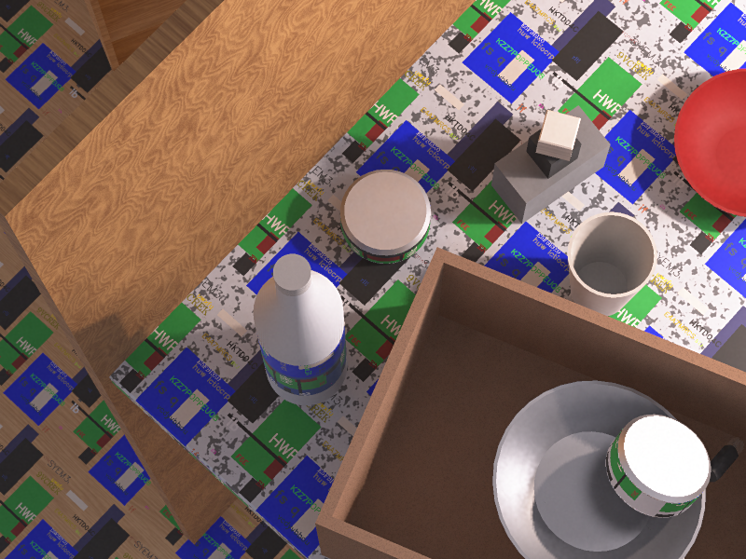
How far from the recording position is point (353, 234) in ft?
6.074

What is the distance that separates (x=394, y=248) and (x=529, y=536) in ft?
1.036

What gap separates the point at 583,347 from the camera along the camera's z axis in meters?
1.763

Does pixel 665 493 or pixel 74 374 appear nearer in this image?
pixel 665 493

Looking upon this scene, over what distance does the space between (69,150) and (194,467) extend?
106.6 centimetres

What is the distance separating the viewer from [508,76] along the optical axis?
1.934m

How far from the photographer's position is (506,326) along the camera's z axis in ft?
5.916

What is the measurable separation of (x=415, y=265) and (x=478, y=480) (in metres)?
0.215

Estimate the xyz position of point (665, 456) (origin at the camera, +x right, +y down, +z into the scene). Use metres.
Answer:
(0.246, 0.149, 1.674)

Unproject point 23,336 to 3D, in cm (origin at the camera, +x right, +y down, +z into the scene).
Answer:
(-49.8, 8.2, 283.2)

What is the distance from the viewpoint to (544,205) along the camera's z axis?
1.884 metres

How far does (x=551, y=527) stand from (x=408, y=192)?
14.03 inches

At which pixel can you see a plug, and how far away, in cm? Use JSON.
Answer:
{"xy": [725, 458], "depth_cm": 172.1}

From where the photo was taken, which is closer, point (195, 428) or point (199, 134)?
point (199, 134)

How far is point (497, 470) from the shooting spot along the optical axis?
5.545ft

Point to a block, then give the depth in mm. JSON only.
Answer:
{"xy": [531, 182], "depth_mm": 1838}

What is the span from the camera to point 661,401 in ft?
5.968

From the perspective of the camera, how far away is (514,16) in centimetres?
195.2

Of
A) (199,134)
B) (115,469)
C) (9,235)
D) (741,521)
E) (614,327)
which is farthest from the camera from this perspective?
(115,469)
